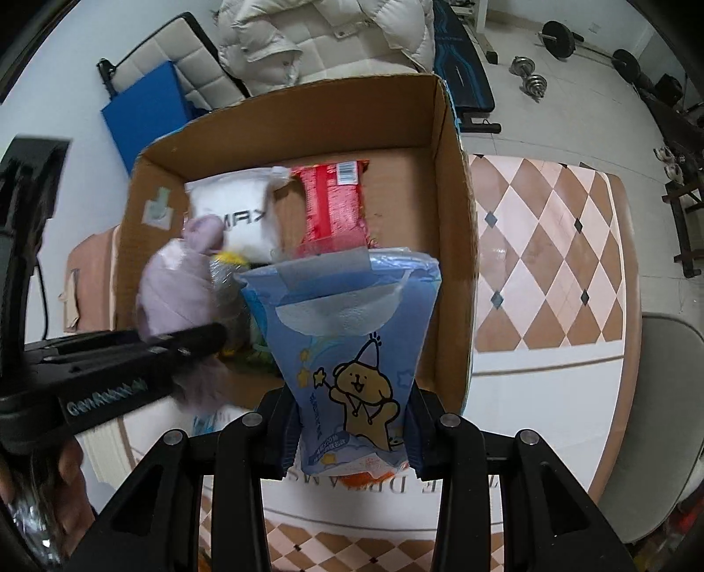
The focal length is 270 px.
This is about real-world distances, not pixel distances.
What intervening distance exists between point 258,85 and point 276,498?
0.97 m

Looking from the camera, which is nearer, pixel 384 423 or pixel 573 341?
pixel 384 423

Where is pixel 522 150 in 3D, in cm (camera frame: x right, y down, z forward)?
(72.3, -62.0, 84.8)

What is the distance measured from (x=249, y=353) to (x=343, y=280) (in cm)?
20.5

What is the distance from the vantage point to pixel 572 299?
21.9 centimetres

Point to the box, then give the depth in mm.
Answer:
[453, 220], 182 mm

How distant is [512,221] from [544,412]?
8.26 inches

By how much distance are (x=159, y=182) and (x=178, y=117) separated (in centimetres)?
53.4

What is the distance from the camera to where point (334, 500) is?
0.27 m

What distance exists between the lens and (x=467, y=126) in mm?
880

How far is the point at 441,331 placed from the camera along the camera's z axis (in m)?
0.23

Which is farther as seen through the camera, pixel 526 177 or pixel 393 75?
pixel 526 177

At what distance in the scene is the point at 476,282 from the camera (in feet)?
0.46

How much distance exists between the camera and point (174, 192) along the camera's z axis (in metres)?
0.28

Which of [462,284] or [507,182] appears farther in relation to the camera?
[507,182]

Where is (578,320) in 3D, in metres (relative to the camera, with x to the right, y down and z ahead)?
(0.248, 0.024, 0.216)

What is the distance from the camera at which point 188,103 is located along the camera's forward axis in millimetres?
597

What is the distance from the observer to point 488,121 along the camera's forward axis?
874 mm
